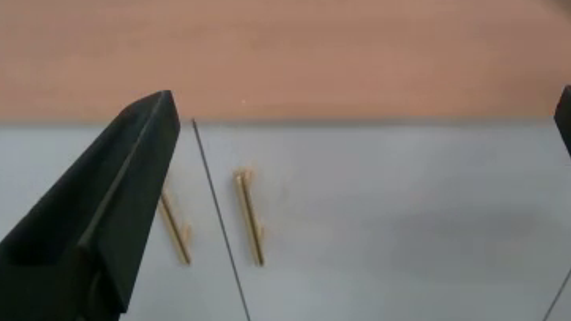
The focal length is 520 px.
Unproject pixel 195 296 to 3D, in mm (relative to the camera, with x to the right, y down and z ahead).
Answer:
(-119, 180, 707)

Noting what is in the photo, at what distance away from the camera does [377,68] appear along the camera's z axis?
44.1 cm

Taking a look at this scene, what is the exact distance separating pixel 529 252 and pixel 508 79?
250 mm

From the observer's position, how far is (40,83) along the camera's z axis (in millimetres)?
464

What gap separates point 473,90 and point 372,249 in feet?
0.792

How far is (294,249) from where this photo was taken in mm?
593

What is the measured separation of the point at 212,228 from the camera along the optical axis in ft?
1.870

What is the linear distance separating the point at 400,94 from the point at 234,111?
0.137 m

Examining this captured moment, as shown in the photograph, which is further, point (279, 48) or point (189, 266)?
point (189, 266)

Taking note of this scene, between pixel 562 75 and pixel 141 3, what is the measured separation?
425 millimetres

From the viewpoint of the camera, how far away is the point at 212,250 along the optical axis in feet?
1.992

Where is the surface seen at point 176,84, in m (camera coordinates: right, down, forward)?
(-0.093, -0.066, 0.444)

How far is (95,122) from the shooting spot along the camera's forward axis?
1.431 ft

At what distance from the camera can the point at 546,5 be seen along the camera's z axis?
49.7 cm

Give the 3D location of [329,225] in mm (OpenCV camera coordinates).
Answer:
(48, 69, 551)

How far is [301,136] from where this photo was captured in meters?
0.444

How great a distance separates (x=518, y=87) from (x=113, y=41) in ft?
1.232

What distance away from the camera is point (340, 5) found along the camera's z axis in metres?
0.522

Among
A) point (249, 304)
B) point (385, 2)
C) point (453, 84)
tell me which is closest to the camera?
point (453, 84)

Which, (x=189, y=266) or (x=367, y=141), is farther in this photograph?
(x=189, y=266)

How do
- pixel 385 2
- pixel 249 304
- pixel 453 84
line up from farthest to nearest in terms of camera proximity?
1. pixel 249 304
2. pixel 385 2
3. pixel 453 84

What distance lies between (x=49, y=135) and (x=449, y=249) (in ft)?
1.398
